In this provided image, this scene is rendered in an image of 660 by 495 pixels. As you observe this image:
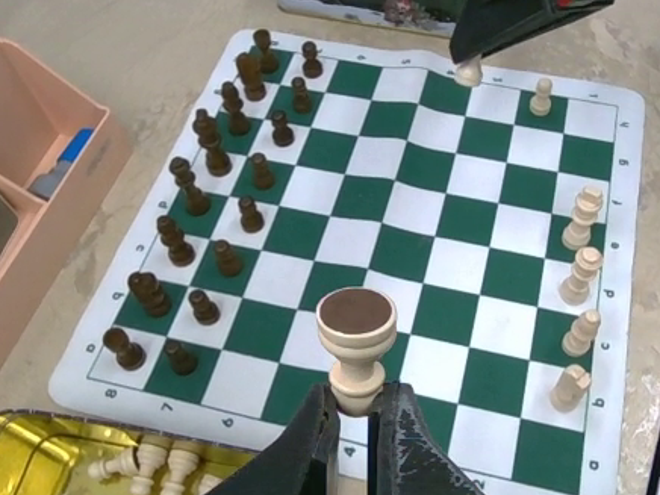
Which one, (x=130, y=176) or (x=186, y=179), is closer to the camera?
(x=186, y=179)

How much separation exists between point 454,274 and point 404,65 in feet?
0.635

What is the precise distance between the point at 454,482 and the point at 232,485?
0.031 metres

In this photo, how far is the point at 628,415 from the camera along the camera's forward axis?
354mm

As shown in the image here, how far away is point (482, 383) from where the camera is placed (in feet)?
1.227

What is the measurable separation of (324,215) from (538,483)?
0.221 m

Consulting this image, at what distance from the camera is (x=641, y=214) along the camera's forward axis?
427 millimetres

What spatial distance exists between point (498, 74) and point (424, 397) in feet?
0.891

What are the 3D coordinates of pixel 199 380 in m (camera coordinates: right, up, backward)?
(-0.077, -0.080, -0.395)

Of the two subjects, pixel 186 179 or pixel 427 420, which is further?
pixel 186 179

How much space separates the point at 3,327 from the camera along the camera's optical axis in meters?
0.413

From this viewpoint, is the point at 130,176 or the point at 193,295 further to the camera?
the point at 130,176

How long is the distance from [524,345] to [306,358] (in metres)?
0.133

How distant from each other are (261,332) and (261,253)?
2.27 inches

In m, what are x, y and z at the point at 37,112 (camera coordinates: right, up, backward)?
(-0.205, 0.094, -0.492)

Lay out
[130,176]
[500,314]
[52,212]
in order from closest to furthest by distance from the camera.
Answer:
[500,314], [52,212], [130,176]

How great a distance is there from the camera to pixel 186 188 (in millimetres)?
445

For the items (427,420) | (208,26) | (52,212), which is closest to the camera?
(427,420)

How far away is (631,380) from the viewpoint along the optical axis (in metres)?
0.365

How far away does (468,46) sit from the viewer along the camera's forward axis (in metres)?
0.375

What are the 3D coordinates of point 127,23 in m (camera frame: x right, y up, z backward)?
(-0.168, 0.188, -0.583)

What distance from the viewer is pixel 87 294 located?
0.439 metres

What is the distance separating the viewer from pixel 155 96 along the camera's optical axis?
53.3cm
